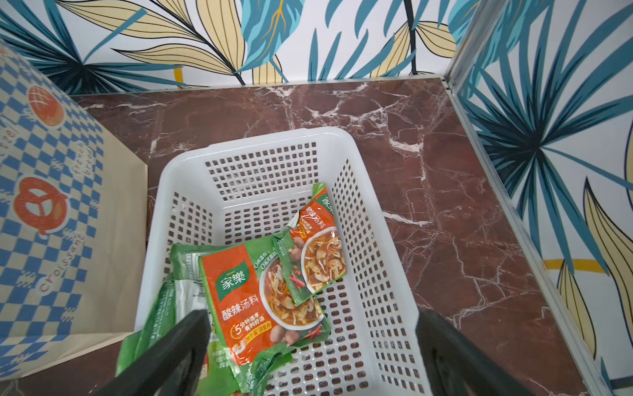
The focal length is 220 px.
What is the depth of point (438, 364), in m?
0.082
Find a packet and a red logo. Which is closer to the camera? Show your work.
Packet: pixel (308, 245), depth ≈ 32.9 cm
Red logo: pixel (47, 216), depth ≈ 22.0 cm
Comparison: 22.0 < 32.9
Closer to the camera: red logo
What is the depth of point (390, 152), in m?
0.436
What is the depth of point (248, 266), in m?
0.299
